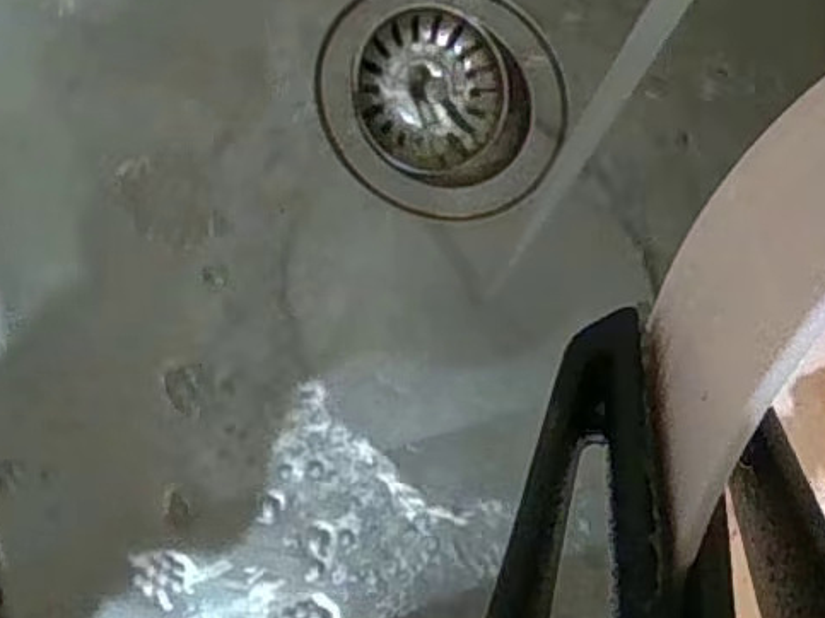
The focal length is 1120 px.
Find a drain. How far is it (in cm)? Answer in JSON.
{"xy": [441, 94], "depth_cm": 52.0}
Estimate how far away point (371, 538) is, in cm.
47.3
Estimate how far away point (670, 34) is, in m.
0.555
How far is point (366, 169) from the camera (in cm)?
50.2
